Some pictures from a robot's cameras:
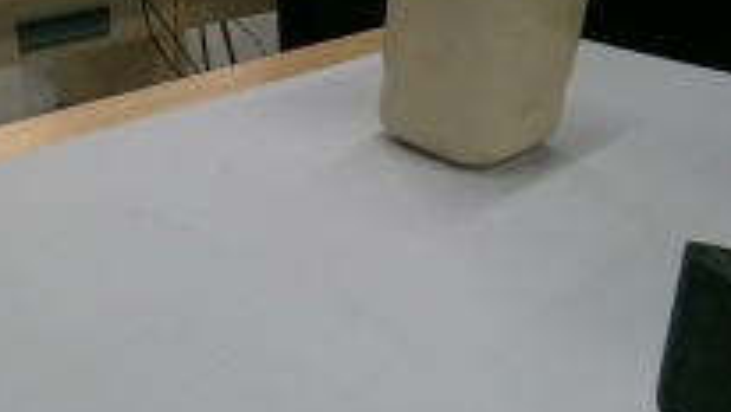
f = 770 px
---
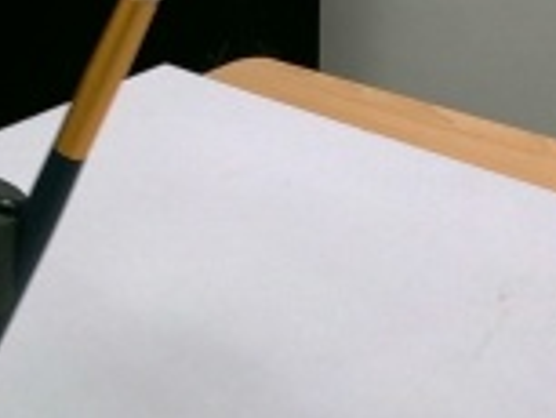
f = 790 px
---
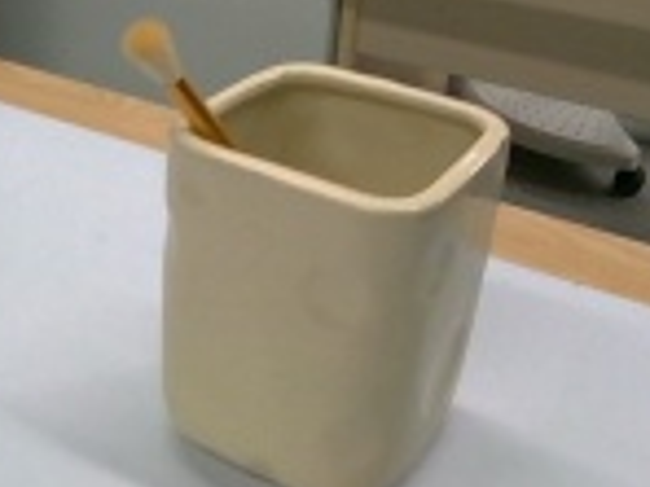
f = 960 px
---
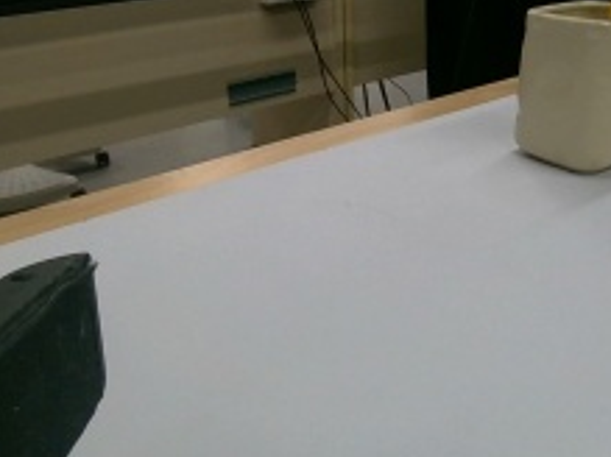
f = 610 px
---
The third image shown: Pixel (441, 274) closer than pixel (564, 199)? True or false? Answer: true
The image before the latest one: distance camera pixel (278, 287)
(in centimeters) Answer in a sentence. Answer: That's 25.2 centimetres.
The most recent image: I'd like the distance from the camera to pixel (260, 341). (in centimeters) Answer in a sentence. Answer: The camera is 28.7 centimetres from pixel (260, 341).
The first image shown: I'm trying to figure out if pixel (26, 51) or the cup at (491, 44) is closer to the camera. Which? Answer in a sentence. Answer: I'd say the cup at (491, 44).
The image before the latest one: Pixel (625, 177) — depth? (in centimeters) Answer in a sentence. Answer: The camera is 191.0 centimetres from pixel (625, 177).
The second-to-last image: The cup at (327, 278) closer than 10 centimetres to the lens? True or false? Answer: false
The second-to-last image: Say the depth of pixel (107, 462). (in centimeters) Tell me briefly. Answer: Estimated at 29.7 centimetres.
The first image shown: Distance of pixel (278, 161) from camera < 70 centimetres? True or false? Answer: true
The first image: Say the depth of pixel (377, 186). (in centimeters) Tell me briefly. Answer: About 39.7 centimetres from the camera.
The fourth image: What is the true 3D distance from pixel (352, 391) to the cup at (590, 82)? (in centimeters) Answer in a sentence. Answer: My estimate is 28.2 centimetres.
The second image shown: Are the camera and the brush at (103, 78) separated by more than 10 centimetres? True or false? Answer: true
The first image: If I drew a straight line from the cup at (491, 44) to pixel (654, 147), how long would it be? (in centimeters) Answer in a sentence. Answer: It's about 14.0 centimetres.
